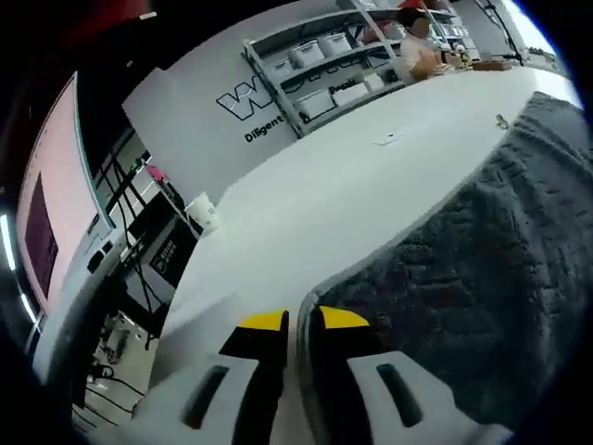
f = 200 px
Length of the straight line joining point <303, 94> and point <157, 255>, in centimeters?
290.2 centimeters
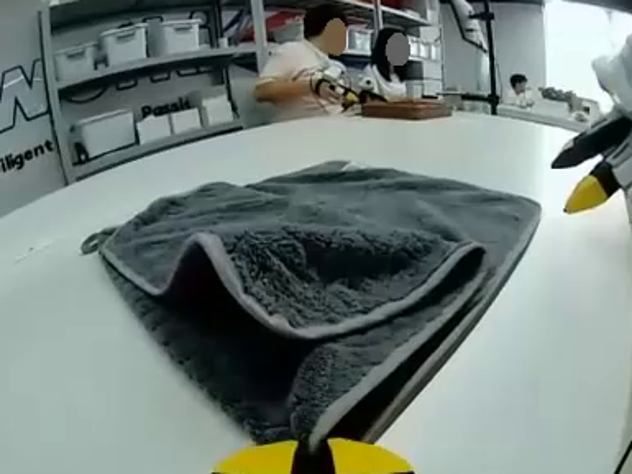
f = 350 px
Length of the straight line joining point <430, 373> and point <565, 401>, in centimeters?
7.2 centimeters
